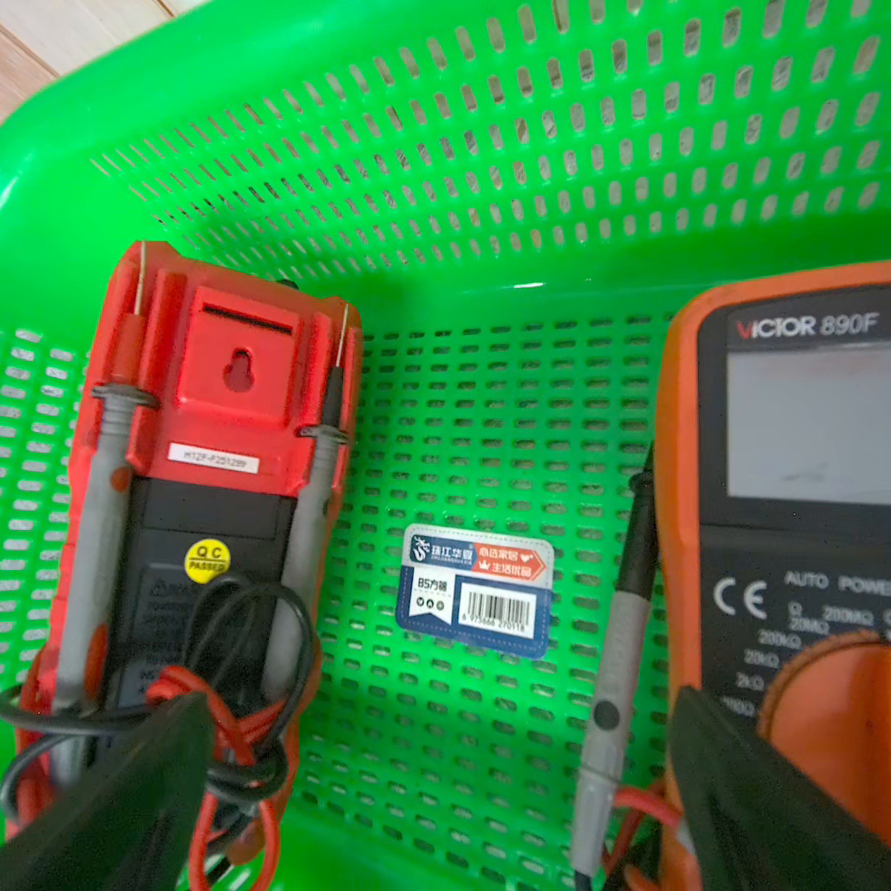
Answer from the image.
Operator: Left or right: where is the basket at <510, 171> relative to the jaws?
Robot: right
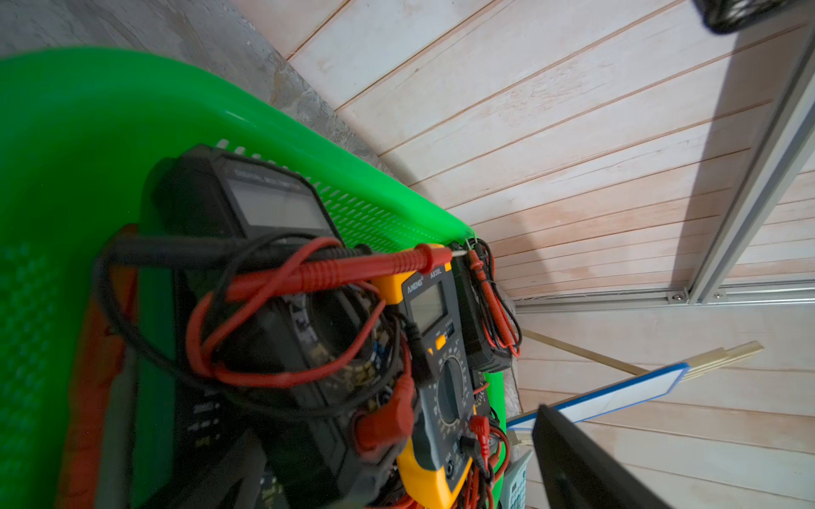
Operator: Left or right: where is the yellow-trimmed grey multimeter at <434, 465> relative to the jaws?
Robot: right
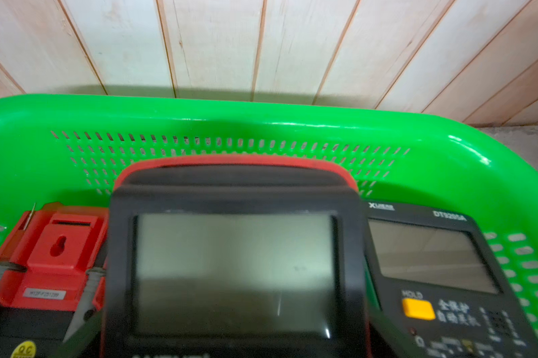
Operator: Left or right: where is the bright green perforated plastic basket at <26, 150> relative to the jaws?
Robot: left
